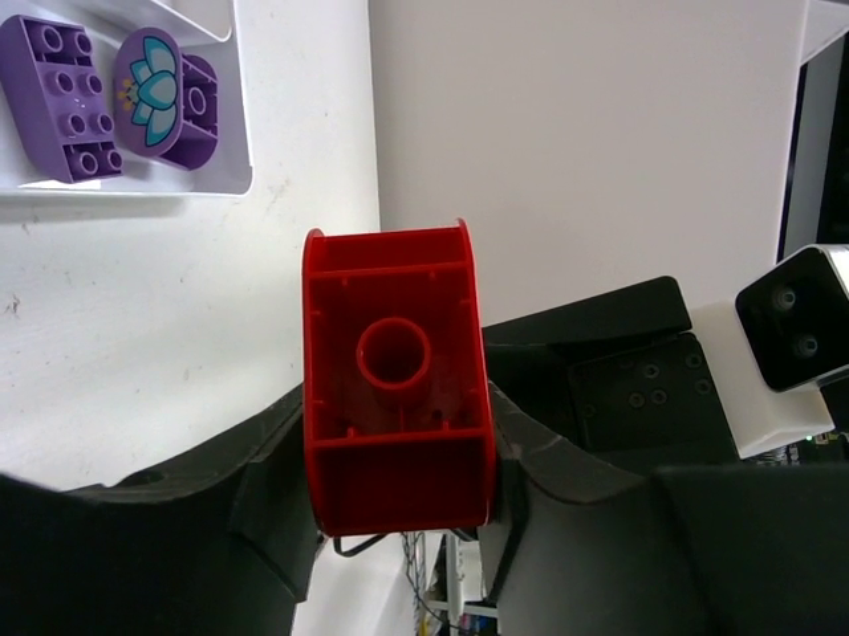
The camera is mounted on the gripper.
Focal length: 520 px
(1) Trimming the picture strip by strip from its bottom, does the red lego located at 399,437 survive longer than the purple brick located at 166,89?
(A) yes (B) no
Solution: (B) no
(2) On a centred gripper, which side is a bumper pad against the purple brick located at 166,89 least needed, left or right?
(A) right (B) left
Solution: (A) right
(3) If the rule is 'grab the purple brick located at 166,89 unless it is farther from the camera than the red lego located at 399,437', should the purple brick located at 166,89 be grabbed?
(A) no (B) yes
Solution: (A) no
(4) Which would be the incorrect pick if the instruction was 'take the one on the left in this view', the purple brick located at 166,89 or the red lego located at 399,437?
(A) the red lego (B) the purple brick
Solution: (A) the red lego
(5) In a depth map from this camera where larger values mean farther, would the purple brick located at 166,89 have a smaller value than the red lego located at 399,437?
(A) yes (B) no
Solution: (B) no
